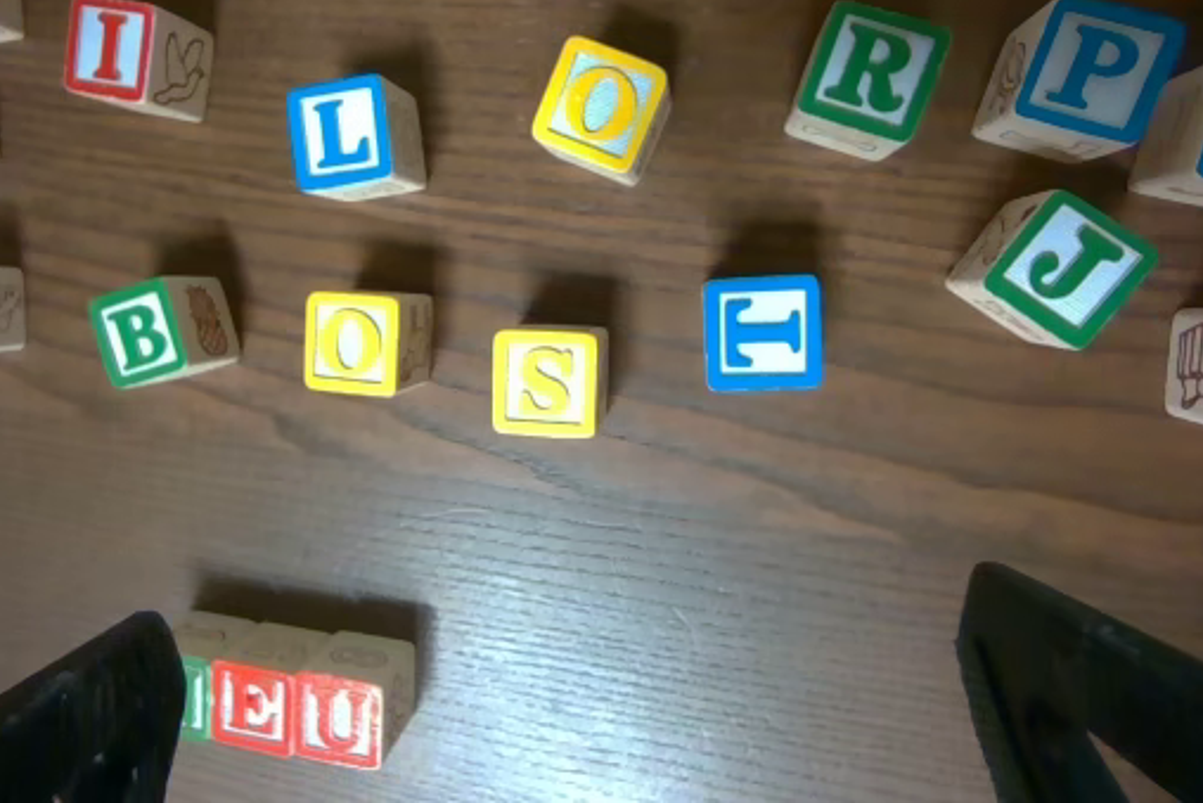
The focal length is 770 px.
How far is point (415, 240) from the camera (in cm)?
25.3
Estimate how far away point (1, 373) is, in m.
0.29
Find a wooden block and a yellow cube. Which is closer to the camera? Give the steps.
Wooden block: at (1054, 268), depth ≈ 19.1 cm
Yellow cube: at (548, 356), depth ≈ 21.8 cm
Compare the depths: 19.1 < 21.8
Closer: wooden block
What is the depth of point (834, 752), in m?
0.25
